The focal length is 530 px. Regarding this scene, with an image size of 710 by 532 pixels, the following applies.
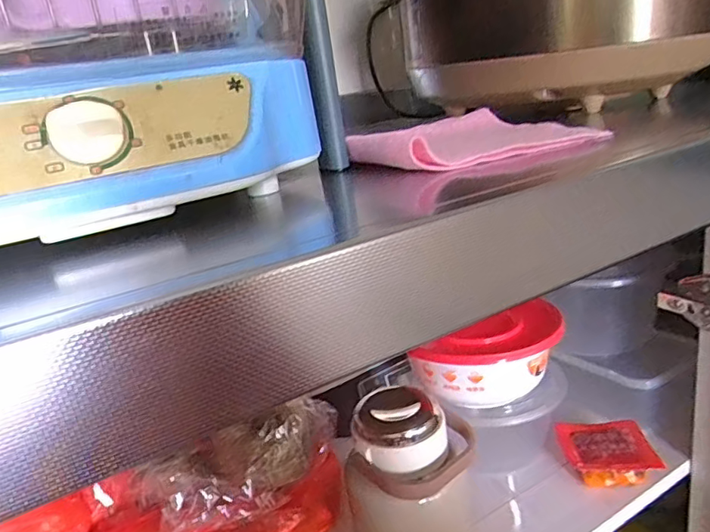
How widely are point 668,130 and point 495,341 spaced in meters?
0.288

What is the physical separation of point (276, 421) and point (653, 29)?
18.90 inches

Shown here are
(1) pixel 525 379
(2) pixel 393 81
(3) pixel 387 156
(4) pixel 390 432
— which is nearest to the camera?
(3) pixel 387 156

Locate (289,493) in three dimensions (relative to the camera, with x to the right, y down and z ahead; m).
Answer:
(-0.059, 0.208, 0.487)

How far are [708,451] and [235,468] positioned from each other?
1.530ft

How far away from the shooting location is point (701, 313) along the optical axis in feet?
1.565

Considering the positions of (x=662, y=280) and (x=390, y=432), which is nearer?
(x=390, y=432)

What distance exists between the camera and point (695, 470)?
1.821 ft

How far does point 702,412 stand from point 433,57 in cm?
47.8

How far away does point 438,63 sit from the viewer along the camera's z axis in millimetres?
637

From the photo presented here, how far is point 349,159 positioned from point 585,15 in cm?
27.6

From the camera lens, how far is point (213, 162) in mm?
253

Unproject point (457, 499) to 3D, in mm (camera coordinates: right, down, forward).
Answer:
(93, 211, 484)

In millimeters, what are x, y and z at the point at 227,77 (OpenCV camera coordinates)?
(-64, -95, 270)

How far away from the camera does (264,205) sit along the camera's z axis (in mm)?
329

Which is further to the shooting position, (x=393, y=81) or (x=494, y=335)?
(x=393, y=81)

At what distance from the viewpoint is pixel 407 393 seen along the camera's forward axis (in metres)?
0.498

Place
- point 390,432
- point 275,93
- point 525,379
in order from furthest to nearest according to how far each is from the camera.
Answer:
point 525,379, point 390,432, point 275,93

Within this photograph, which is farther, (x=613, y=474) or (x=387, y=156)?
(x=613, y=474)

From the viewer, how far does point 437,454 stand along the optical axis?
467 millimetres

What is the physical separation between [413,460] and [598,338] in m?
0.291

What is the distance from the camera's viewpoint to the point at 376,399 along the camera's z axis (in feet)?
1.652

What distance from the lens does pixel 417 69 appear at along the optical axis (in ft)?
2.145
